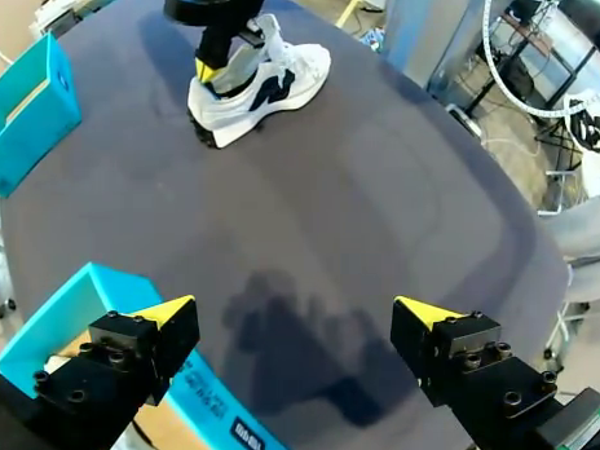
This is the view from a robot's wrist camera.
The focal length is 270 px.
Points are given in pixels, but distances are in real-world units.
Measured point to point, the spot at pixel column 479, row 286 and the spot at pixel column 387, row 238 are 195 millimeters apart.
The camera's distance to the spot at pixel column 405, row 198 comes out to 425 millimeters.
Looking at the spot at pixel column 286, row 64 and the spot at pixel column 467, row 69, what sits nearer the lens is the spot at pixel column 286, row 64.
